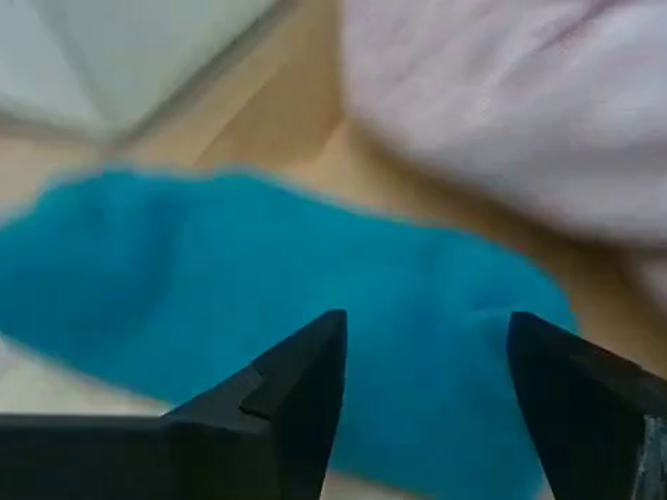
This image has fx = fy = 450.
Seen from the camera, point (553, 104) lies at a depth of 11 centimeters.
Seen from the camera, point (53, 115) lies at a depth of 20 centimeters.
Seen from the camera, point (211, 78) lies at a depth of 24 centimeters.
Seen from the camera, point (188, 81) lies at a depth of 23 centimeters.
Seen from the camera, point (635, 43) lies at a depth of 10 centimeters.
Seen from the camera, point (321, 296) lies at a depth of 14 centimeters.
